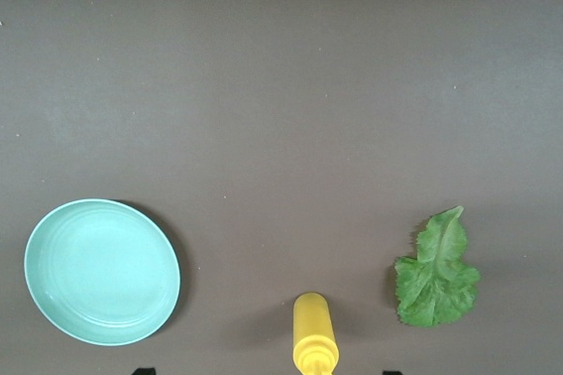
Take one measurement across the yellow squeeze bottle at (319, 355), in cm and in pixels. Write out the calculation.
True size ≈ 4.7 cm
Opposite edges: (295, 365), (338, 349)
Size in the image = √((338 − 295)² + (365 − 349)²) = 46 px
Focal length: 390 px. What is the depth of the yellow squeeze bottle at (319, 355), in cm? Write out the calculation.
Depth = focal length × true size / size in the image = 390 × 4.7 / 46 = 39.8 cm
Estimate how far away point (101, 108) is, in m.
0.469
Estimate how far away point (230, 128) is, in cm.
47.6
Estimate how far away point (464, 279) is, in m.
0.499
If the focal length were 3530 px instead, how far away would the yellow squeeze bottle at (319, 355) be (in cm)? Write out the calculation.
Depth = focal length × true size / size in the image = 3530 × 4.7 / 46 = 360.7 cm
